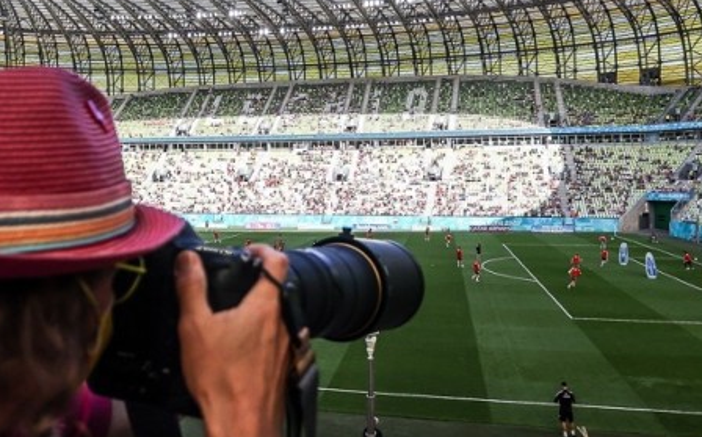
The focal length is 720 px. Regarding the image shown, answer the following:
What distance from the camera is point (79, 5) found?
58164mm

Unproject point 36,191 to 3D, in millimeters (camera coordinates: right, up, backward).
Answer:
(-508, 43, -1135)

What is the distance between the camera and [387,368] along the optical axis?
1740 cm

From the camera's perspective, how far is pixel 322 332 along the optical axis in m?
1.89

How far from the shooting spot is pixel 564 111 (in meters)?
66.2

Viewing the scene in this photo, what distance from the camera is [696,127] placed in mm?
58096

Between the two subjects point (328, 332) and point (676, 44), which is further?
point (676, 44)

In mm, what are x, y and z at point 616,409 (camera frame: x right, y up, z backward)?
(5366, -3877, -14739)

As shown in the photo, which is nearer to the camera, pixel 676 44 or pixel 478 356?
pixel 478 356

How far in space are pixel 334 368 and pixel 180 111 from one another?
61666 mm

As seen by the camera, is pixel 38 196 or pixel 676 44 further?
pixel 676 44

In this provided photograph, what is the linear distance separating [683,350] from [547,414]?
268 inches

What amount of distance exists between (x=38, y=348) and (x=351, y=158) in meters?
64.9

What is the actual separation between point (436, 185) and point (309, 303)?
59.5 meters

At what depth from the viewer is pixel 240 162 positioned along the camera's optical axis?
67.5 meters

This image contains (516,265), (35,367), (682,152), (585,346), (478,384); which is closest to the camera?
(35,367)

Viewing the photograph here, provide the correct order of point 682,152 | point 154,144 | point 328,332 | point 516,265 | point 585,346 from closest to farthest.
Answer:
point 328,332
point 585,346
point 516,265
point 682,152
point 154,144

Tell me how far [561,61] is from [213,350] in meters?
72.4

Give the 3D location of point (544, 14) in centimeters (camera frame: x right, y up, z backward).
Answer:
(1544, 1630, -5885)

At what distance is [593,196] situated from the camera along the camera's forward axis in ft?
187

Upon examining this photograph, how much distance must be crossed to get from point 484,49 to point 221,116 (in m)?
26.7

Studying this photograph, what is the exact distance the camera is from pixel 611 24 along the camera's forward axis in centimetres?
6213

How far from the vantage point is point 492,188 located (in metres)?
59.2
